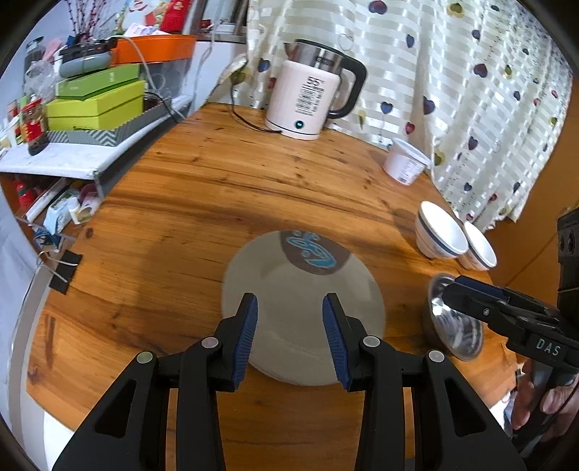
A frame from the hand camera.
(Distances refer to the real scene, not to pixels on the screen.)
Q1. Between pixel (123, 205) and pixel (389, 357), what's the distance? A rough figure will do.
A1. 307 mm

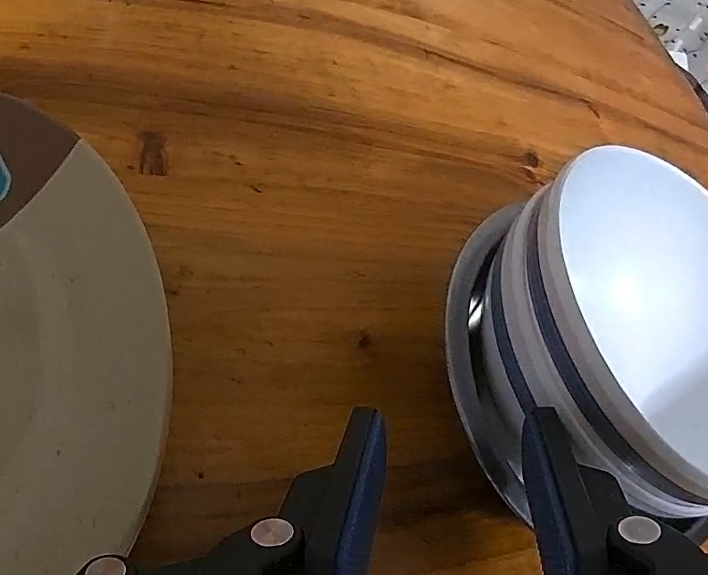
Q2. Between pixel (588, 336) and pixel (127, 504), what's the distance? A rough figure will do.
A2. 102 mm

